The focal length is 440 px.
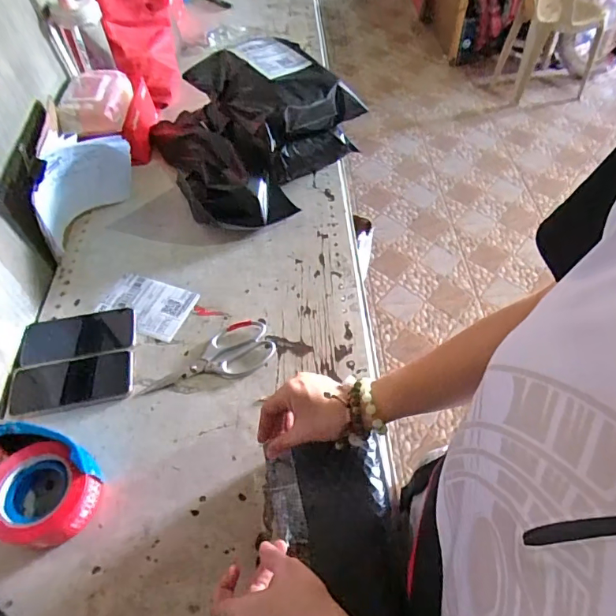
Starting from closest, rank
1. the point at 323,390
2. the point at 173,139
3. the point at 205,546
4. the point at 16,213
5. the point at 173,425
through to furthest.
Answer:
the point at 323,390 < the point at 205,546 < the point at 173,425 < the point at 16,213 < the point at 173,139

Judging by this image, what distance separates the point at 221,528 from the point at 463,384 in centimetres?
34.6

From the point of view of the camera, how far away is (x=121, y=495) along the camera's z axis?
57.5cm

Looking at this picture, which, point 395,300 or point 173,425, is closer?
point 173,425

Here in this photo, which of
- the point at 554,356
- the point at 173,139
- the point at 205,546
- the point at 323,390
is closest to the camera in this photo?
the point at 554,356

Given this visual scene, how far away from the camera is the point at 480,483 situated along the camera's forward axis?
0.787 feet

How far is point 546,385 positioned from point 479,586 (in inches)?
4.53

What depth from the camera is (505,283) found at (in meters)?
1.762

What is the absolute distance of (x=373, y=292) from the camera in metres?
1.790

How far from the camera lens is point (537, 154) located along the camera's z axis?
2328 mm

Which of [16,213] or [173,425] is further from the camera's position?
[16,213]

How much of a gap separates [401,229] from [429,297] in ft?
1.319

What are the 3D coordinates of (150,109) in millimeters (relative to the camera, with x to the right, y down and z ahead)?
(-360, -456, 1059)

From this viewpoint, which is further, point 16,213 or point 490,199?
point 490,199

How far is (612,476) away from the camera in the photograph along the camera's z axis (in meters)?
0.159

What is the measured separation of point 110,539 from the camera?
21.41 inches

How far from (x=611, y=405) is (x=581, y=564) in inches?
2.41

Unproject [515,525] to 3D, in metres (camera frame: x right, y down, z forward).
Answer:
(0.093, 0.098, 0.191)

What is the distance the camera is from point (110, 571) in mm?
522

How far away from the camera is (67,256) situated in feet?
2.737

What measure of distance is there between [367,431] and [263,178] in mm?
581

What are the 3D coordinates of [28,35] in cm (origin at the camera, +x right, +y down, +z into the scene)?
(-48.7, -47.5, 82.1)

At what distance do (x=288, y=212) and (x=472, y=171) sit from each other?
5.637 feet
